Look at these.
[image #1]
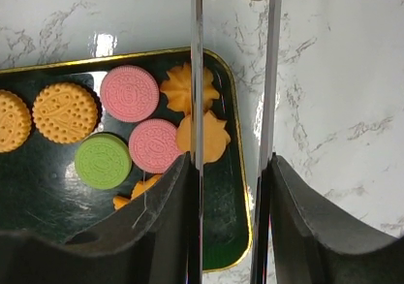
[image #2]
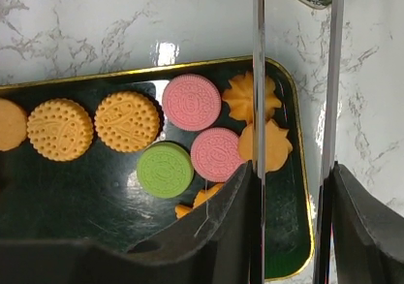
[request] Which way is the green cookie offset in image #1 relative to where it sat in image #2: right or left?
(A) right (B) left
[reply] B
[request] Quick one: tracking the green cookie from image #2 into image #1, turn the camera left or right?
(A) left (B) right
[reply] A
